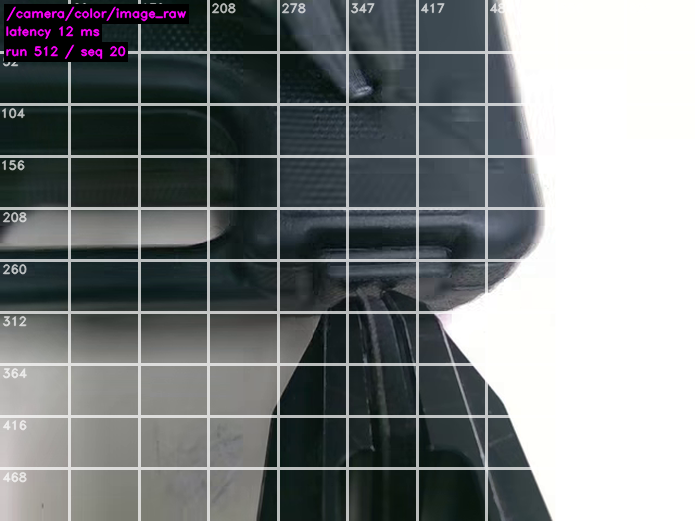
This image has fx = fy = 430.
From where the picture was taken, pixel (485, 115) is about 91 mm away.
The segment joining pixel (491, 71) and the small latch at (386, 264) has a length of 50 mm.
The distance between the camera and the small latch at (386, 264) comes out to 84 mm.
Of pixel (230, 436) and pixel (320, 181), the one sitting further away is pixel (230, 436).
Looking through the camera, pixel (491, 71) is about 94 mm away.
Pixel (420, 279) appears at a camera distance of 89 mm.
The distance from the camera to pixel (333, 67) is 85 mm.
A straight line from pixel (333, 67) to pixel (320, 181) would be 24 mm long.
